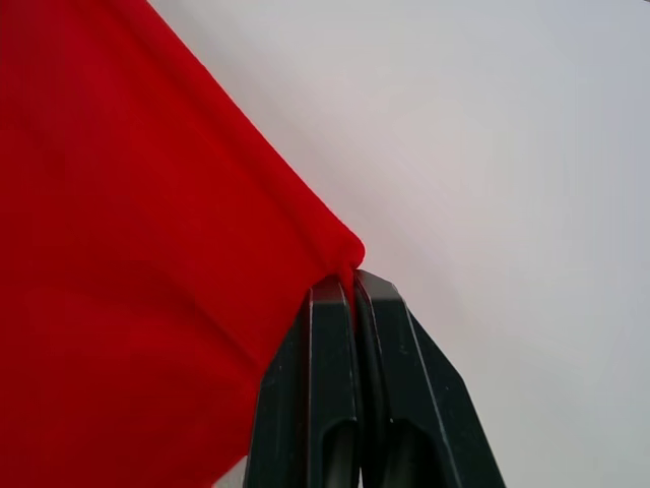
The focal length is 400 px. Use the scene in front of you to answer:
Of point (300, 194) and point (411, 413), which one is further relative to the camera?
point (300, 194)

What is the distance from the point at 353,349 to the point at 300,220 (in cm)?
4.4

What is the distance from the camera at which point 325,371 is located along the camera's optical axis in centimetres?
6.1

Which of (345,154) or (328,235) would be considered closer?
(328,235)

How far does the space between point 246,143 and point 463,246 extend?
0.313 ft

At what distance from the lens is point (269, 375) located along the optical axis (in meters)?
0.063

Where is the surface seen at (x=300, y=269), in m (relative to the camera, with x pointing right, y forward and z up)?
(-0.006, 0.099, -0.007)

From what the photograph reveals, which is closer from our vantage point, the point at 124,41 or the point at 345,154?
the point at 124,41

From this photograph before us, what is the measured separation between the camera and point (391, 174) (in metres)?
0.176

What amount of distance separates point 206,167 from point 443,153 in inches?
4.37

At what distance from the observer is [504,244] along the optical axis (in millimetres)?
158

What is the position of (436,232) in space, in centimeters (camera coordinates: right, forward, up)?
(4.6, 16.2, 0.4)

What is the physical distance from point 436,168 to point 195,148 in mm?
106

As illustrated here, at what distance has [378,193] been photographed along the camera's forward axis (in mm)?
171

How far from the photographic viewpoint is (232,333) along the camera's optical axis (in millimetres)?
100

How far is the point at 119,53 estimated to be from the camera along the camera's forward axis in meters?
0.128

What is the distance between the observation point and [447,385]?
0.061 meters
